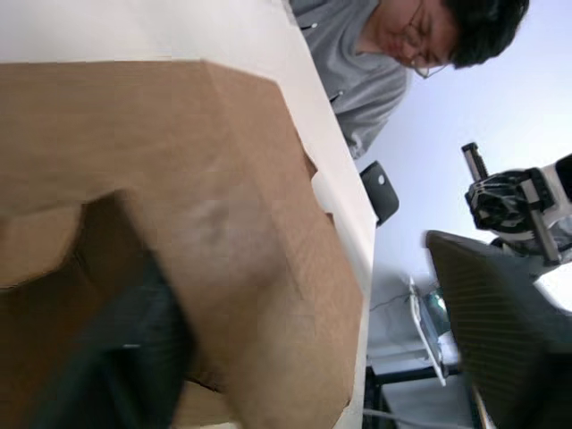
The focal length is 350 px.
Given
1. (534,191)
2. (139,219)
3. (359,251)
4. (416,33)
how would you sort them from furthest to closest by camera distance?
(416,33) → (359,251) → (534,191) → (139,219)

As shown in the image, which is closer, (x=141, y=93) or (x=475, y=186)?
(x=141, y=93)

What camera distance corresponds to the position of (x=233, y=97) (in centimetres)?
9.1

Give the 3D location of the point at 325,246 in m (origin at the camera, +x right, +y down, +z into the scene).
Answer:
(0.013, 0.011, 0.120)

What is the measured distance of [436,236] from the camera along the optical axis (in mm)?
95

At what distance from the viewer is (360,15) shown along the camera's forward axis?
2.642ft

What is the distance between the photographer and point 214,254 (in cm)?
6.9

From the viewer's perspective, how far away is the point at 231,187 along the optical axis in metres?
0.077

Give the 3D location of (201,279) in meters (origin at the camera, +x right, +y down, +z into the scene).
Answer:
(-0.016, 0.012, 0.066)

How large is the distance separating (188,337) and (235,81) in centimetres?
6.7

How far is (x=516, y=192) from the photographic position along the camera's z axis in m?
0.278

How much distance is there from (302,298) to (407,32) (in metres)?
0.834

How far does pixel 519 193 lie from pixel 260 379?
11.24 inches

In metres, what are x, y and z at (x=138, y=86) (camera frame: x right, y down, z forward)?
(-0.029, -0.025, 0.069)

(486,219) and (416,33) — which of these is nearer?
(486,219)

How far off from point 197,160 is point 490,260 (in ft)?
0.212

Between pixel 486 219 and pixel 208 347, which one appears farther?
pixel 486 219

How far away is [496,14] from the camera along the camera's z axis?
0.672 metres

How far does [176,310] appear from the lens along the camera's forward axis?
6.1 cm

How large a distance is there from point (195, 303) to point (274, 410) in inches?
1.19

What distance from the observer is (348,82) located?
85.1cm

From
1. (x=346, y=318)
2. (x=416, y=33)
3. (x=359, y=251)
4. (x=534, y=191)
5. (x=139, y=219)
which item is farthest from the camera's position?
(x=416, y=33)

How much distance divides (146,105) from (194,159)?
1.4 cm
